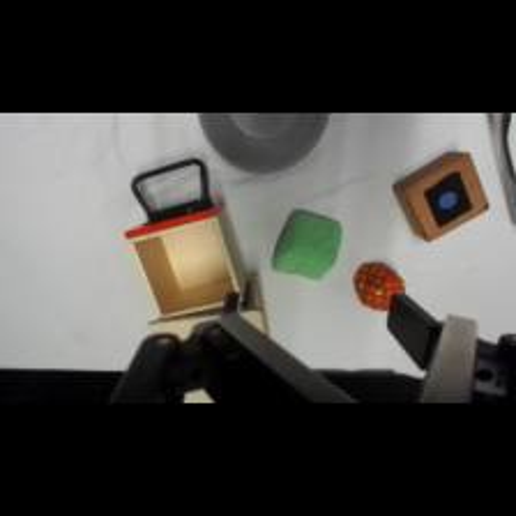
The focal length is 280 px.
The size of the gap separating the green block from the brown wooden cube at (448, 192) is 0.085 metres.
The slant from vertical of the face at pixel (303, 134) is 53°.
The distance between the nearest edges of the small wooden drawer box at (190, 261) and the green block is 0.042 metres.
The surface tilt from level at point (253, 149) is 39°.
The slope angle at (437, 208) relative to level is 0°.
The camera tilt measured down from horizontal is 69°.
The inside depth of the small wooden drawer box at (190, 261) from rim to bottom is 0.079 metres.
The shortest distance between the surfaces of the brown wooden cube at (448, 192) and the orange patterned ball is 0.060 metres.
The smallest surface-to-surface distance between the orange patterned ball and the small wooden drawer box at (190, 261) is 0.173 metres.
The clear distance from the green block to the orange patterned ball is 0.059 metres.
